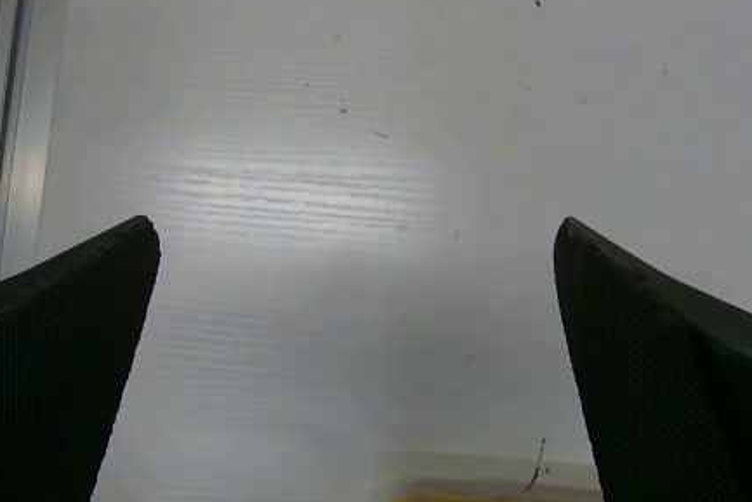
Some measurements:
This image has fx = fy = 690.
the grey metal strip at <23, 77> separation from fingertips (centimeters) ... 28.7
